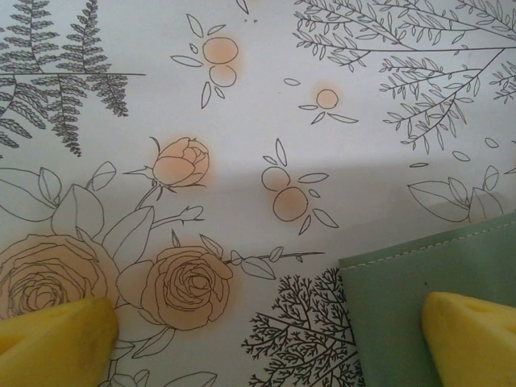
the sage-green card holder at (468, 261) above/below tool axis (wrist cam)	Up by 0.009 metres.
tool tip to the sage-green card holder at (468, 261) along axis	0.011 metres.
